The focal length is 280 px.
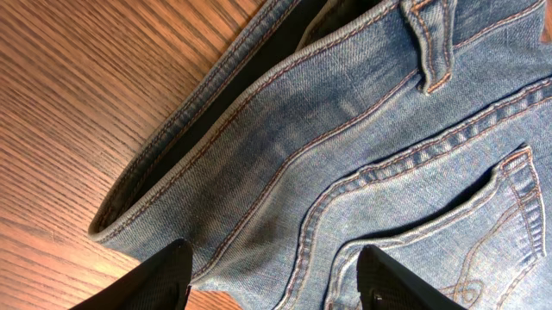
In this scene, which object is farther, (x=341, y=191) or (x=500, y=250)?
(x=500, y=250)

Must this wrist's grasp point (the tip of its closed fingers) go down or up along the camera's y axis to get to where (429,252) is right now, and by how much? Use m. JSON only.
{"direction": "down", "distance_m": 0.019}

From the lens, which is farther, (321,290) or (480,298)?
(480,298)

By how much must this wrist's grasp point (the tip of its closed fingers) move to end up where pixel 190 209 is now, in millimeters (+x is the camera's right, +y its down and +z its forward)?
(-30, -15, 4)

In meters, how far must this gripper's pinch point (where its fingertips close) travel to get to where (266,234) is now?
0.028

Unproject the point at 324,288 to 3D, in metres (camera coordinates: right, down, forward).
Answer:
(0.026, 0.071, 0.150)

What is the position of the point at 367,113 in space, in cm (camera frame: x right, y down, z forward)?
(3.6, -1.7, 10.9)

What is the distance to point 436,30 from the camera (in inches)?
3.38

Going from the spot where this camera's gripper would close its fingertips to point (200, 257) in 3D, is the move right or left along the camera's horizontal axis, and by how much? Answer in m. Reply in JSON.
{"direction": "left", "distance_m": 0.029}

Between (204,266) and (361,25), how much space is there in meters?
0.102

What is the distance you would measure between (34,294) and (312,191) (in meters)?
0.179

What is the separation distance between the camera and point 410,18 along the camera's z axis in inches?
3.20

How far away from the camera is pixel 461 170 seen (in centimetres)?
12.6

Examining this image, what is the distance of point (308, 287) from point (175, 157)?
0.093 m

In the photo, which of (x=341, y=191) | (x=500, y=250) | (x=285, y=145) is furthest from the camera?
(x=500, y=250)

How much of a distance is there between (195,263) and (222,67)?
0.273 ft

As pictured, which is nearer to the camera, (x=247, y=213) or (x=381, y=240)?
(x=247, y=213)

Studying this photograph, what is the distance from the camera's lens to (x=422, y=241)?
0.477 feet

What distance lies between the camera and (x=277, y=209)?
125 millimetres

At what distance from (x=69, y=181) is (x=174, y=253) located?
99 millimetres

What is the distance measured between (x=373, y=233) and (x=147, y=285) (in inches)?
4.67

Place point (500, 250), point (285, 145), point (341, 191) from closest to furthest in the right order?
point (285, 145), point (341, 191), point (500, 250)

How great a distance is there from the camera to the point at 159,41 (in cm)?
12.2

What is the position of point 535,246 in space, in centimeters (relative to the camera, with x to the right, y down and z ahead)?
(16.3, 5.8, 17.5)

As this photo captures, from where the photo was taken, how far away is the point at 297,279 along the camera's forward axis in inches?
5.32

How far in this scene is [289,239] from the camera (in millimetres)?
133

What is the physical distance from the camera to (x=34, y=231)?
15.0cm
